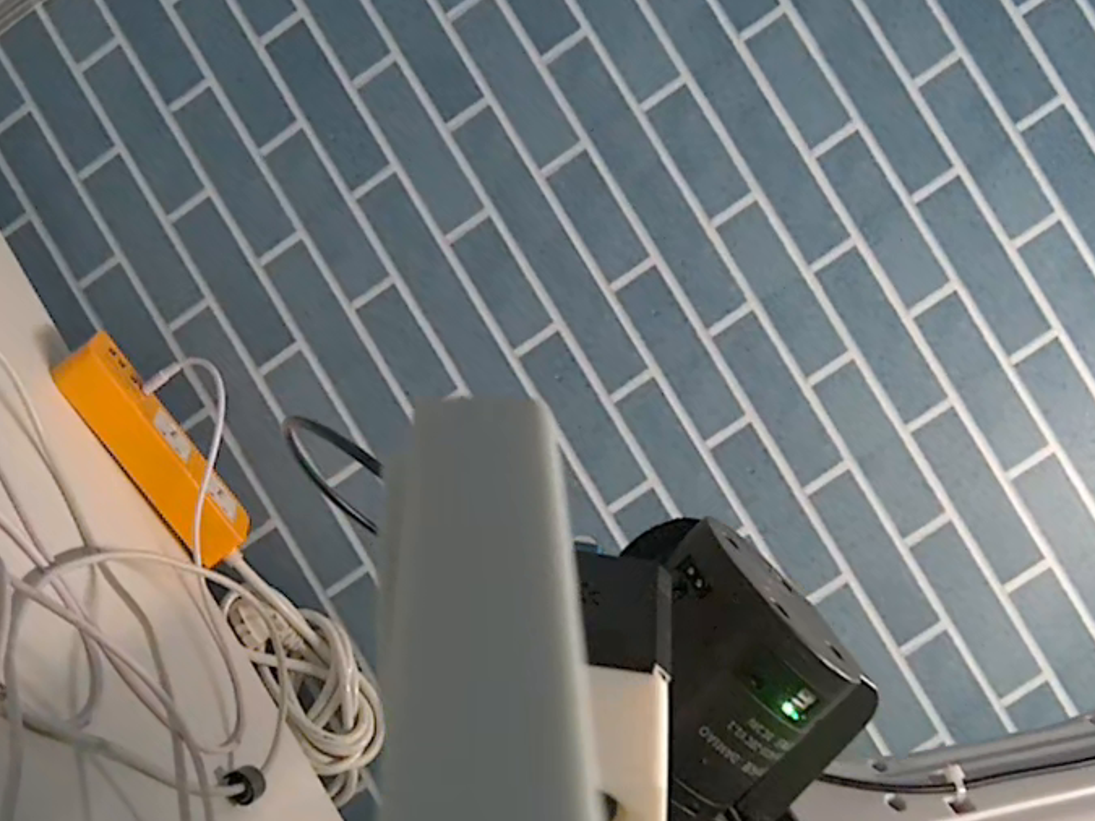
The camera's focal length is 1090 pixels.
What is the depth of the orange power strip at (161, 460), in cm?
64.9
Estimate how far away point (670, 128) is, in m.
0.725
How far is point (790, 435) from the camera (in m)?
0.730
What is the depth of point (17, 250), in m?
0.761
